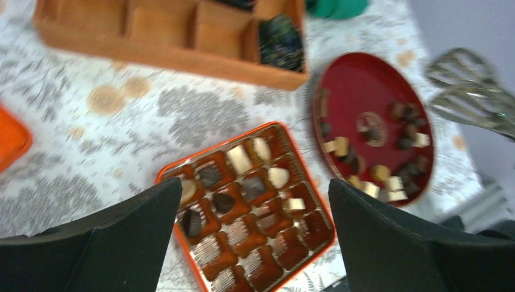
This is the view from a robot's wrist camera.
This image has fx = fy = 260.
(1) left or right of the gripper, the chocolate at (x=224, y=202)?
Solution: Pretty sure it's left.
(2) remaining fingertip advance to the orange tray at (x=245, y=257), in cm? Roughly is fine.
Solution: 3 centimeters more.
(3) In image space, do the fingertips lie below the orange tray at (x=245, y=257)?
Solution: No.
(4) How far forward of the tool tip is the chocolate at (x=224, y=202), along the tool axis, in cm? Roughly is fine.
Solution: That'd be 8 centimeters.
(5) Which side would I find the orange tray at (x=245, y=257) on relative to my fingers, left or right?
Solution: I'm going with left.
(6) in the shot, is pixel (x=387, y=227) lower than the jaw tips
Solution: Yes.
